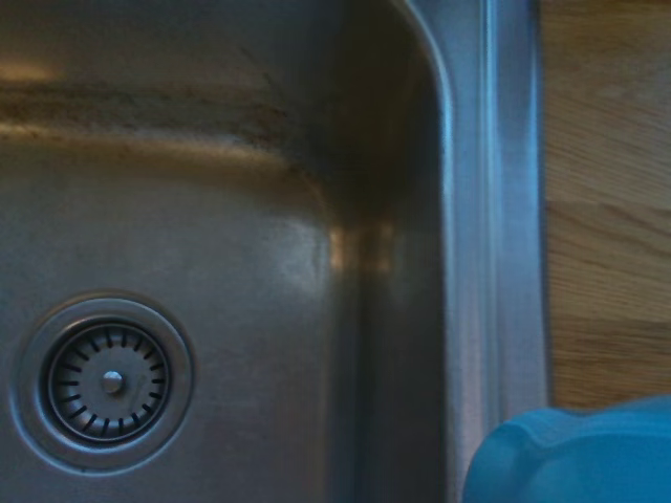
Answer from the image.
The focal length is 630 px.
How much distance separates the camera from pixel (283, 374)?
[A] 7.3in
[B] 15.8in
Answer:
[B]
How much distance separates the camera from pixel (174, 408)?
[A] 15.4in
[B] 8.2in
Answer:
[A]
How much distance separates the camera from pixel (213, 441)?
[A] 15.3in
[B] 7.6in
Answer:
[A]
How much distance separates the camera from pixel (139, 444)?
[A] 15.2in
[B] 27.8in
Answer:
[A]
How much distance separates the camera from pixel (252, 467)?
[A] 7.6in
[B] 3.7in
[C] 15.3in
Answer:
[C]
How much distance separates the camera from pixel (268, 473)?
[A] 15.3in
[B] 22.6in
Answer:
[A]
